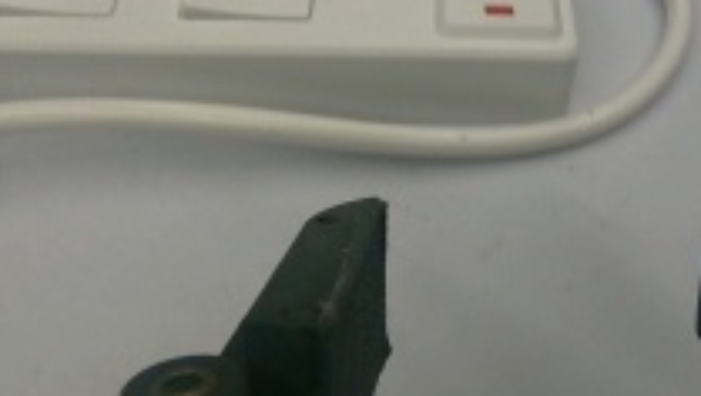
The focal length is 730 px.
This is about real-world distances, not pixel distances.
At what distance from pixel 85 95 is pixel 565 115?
4.40 inches

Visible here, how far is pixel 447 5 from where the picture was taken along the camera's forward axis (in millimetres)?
168

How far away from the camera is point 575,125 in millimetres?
173

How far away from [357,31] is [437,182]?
0.129 ft

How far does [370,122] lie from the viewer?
17.8 cm

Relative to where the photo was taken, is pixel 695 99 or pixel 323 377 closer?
pixel 323 377

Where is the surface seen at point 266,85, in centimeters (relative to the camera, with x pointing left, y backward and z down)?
(1.8, -17.3, -2.6)

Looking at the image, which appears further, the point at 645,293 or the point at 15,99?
the point at 15,99

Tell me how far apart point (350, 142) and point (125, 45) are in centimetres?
5.2

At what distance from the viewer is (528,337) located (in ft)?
0.50

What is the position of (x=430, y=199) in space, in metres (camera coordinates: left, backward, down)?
(-0.019, -0.171, 0.000)

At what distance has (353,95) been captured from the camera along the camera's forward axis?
173 millimetres

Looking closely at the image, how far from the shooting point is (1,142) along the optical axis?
18.7cm

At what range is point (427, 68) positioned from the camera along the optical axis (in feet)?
0.54

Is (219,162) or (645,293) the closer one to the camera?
(645,293)

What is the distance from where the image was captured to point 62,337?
16.1 centimetres

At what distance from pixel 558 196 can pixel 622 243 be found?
0.062 feet

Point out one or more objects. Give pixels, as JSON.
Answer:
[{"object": "cord", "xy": [276, 129]}]
